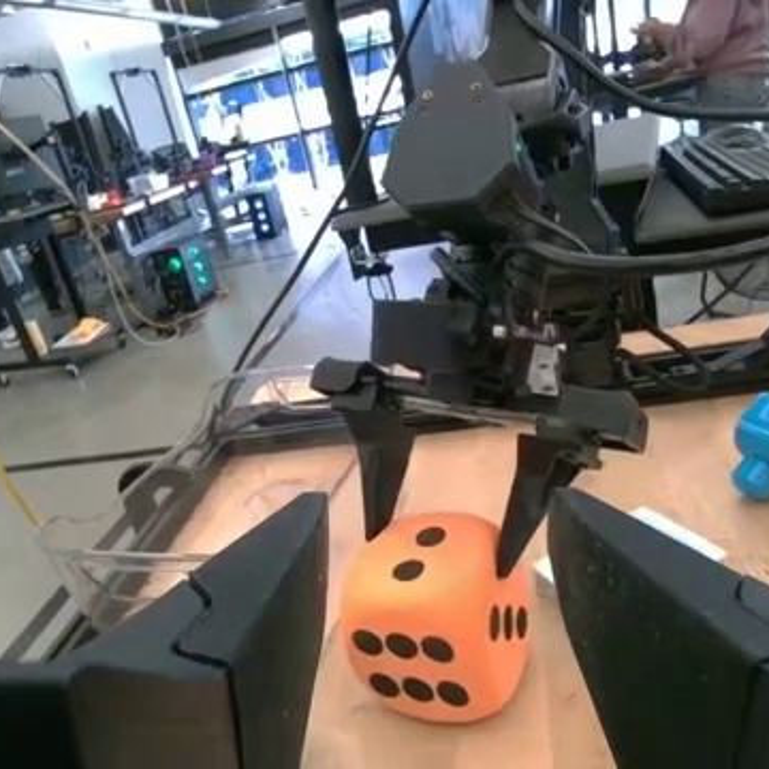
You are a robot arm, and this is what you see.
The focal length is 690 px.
I need the width of the die at (434, 626). I need it in metres. 0.097 m
